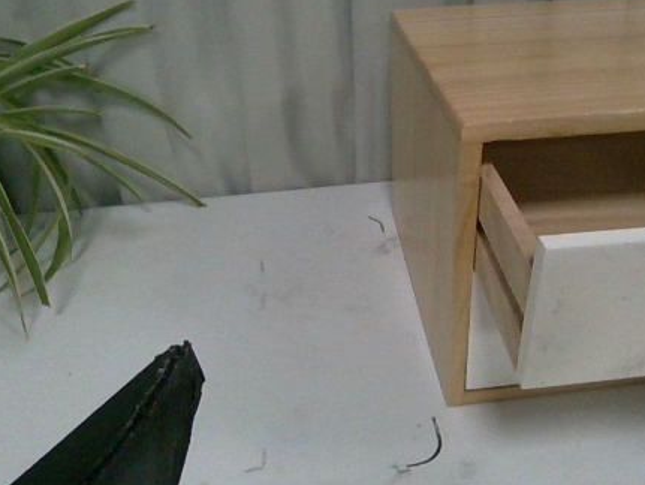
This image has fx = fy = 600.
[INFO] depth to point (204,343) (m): 0.49
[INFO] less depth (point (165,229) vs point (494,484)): point (494,484)
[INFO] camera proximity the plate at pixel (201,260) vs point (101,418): No plate visible.
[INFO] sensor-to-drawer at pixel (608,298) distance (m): 0.24
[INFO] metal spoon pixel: Not visible.
